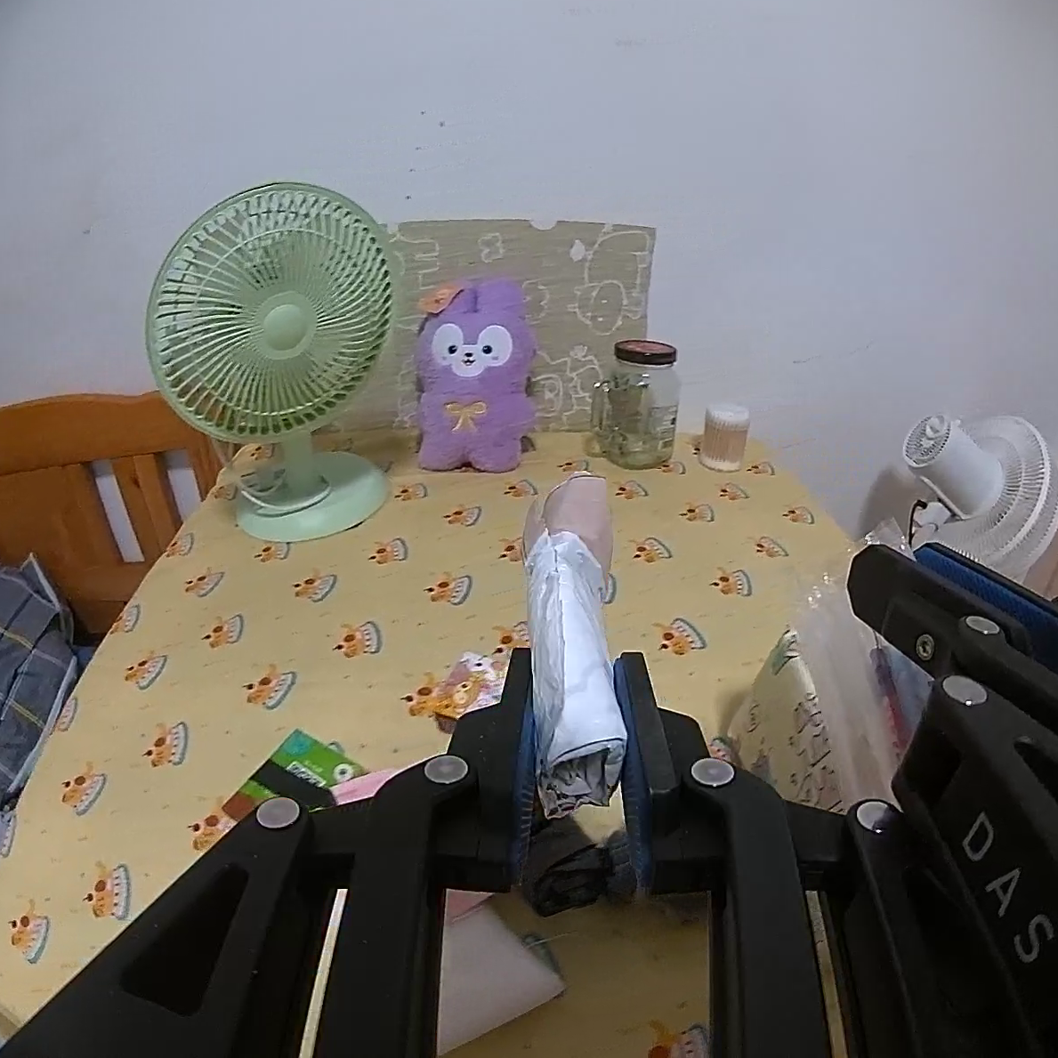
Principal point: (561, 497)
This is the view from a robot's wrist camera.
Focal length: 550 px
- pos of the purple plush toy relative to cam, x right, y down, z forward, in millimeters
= [-107, -192, 578]
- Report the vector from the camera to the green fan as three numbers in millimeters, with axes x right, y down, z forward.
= [-222, -164, 338]
